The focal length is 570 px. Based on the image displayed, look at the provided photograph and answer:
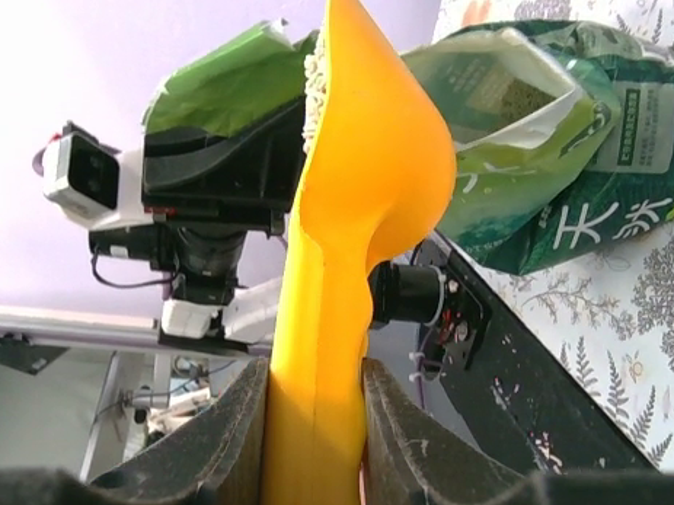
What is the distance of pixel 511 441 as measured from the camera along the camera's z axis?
17.95 inches

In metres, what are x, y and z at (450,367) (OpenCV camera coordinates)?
(0.118, 0.120, 0.591)

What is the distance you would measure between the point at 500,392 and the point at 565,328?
0.107m

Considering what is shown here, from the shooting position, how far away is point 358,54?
171 mm

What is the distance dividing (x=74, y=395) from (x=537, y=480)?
4.148 meters

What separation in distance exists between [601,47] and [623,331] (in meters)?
0.166

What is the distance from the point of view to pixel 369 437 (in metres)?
0.112

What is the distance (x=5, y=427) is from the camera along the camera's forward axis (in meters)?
3.396

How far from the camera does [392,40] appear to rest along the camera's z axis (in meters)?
0.851

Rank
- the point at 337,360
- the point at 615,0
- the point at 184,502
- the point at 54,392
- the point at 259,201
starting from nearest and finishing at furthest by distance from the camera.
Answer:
the point at 184,502 < the point at 337,360 < the point at 259,201 < the point at 615,0 < the point at 54,392

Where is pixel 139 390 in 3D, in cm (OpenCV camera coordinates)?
(-37.2, 26.0, 104.8)

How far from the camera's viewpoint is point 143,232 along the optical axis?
0.438m

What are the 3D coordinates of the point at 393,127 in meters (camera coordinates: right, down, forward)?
(0.016, -0.035, 0.164)

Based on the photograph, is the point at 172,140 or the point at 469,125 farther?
the point at 172,140

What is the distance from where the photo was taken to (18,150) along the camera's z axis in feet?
2.643

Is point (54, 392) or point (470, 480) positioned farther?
point (54, 392)

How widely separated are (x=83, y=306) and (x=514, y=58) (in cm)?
80.7

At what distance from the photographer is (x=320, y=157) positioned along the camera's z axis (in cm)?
15.7

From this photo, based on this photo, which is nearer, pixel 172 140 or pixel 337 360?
pixel 337 360

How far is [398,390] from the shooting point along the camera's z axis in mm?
115

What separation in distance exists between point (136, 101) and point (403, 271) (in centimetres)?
47.3

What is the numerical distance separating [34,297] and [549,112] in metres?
0.852

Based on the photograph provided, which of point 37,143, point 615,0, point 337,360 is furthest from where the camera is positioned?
point 37,143
